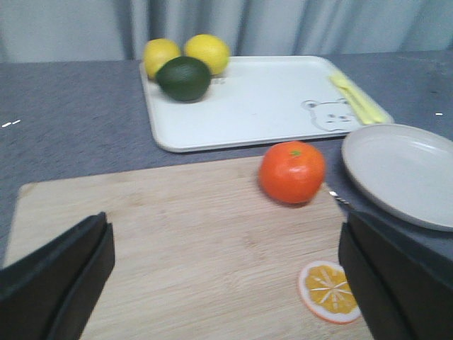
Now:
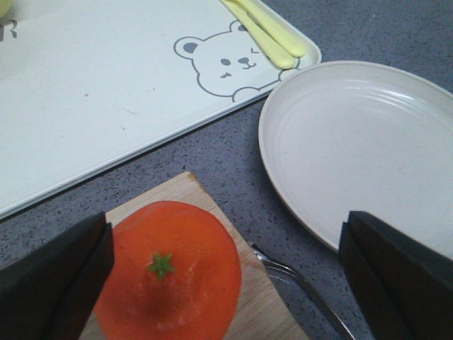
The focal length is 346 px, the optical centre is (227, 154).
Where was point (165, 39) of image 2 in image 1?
[298, 99]
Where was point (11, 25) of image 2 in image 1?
[221, 78]
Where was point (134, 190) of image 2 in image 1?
hidden
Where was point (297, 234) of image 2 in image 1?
[355, 195]
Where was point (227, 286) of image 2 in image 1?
[318, 170]
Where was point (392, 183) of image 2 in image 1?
[421, 191]
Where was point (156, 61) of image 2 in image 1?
[292, 108]
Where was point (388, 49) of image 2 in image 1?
[444, 133]
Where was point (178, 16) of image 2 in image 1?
[308, 90]
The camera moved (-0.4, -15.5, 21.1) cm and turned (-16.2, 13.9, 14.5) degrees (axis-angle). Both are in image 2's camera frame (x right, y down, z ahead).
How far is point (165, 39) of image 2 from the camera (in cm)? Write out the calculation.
In image 1: (298, 99)
Lens distortion: small
With the camera's turn undone = (298, 99) rotated by (16.2, -13.9, -14.5) degrees = (186, -14)
Shift in y = -14 − 39 = -53 px
Pixels from centre = -14 − 154 = -168 px
Depth = (focal length × move down − pixels from centre × move ahead) ÷ shift = (346 × (-15.5) − (-168) × 21.1) ÷ (-53) = (-5363 − (-3544.8)) ÷ (-53) = -1818.2 ÷ (-53) = 34.3 cm
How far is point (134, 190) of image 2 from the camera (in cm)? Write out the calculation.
In image 1: hidden, so can't triangulate
Depth ≈ 24.2 cm
